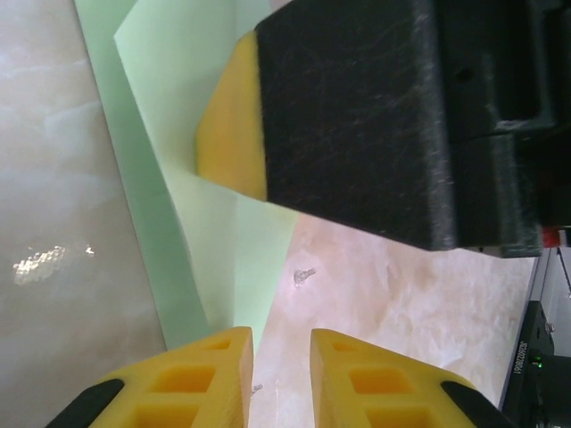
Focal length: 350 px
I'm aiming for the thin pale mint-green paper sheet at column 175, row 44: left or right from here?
Left.
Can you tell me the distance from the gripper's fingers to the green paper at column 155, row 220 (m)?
0.057 m.
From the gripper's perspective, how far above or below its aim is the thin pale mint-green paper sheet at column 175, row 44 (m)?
0.073 m up.
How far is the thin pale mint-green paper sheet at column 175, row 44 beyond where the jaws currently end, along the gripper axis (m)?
0.072 m.
